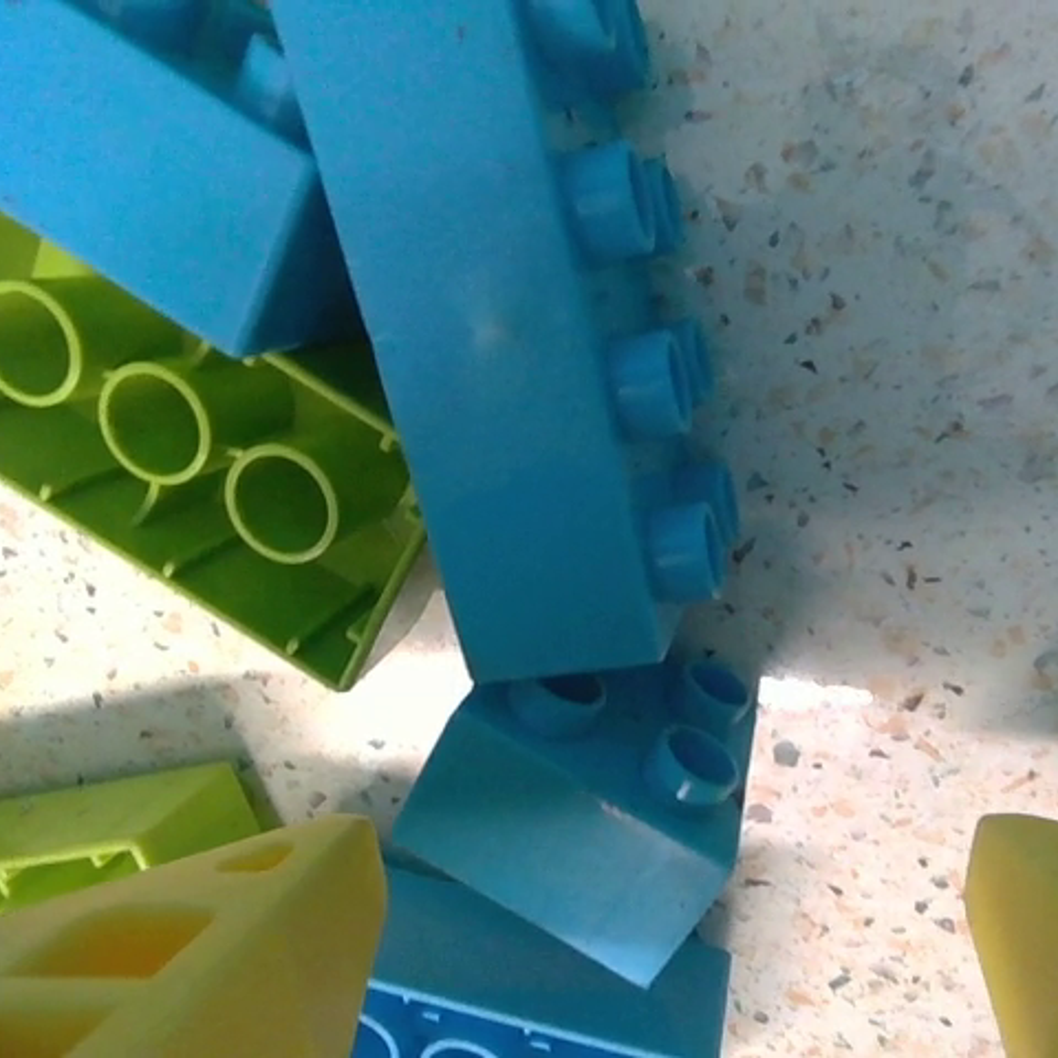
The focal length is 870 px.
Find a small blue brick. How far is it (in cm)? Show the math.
Location: (576, 799)
Opposite edges: (464, 701), (735, 857)
Size in the image = sqrt((735 - 464)**2 + (857 - 701)**2) = 313 px
Actual size ~ 3.1 cm
Depth = focal length * actual size / size in the image = 870 * 3.1 / 313 = 8.6 cm
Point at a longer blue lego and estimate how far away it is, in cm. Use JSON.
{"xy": [503, 232], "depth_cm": 6.9}
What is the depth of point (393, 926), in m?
0.12
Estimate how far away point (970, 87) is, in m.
0.09
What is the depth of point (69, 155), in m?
0.07
